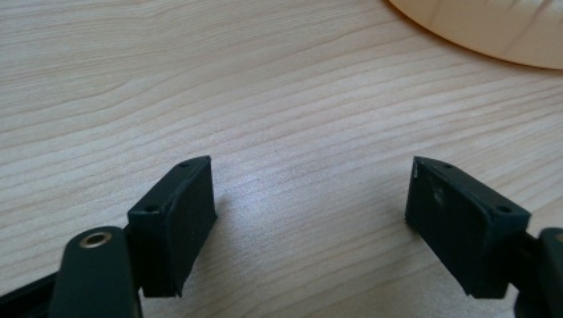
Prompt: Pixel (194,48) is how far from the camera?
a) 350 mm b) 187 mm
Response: b) 187 mm

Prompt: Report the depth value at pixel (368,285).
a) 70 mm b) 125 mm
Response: b) 125 mm

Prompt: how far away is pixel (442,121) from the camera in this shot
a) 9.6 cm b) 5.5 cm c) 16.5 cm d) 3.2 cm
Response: c) 16.5 cm

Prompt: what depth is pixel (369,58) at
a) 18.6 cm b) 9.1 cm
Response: a) 18.6 cm

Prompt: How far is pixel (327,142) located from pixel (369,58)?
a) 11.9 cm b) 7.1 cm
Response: b) 7.1 cm

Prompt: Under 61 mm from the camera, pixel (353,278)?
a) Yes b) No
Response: b) No

